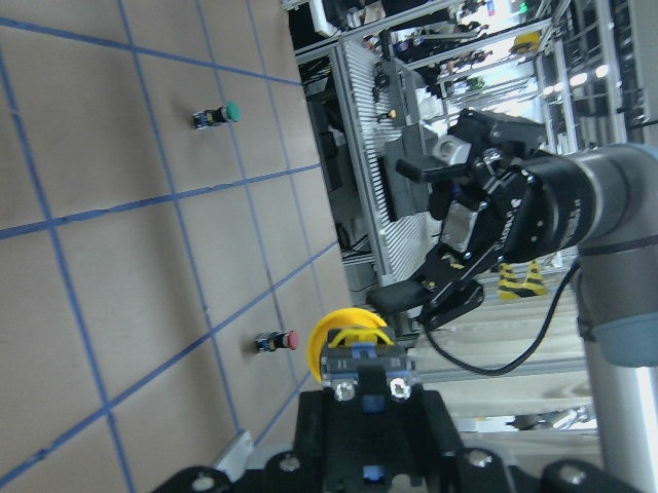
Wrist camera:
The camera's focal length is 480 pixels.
Subtracting the depth of the point at (21, 476) from that of the point at (106, 40) gives 21.5 cm.
A straight line from the point at (106, 40) to the point at (592, 207) would be 69.2 cm long.
The z-distance from the camera to the point at (592, 207) is 32.5 cm.
In the comparison between the point at (399, 315) and the point at (279, 428), the closer to the camera is the point at (399, 315).
Measured point to point, the point at (244, 148) and the point at (399, 315) are 78.5 cm apart.
The distance between the lens and the point at (261, 223) is 104.8 cm.
Along the camera's viewing axis, the point at (244, 148) is 103.1 cm out.
The real-world distance between the point at (279, 428) and the point at (261, 223) is approximately 43.3 cm.
